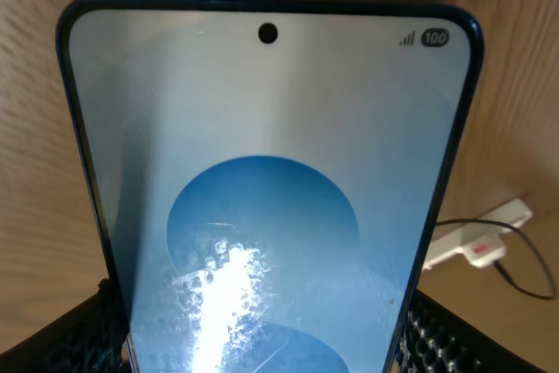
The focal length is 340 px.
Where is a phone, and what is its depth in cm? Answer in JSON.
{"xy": [268, 113], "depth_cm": 6.4}
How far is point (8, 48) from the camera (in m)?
0.081
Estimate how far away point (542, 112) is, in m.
0.241
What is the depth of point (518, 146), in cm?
28.7
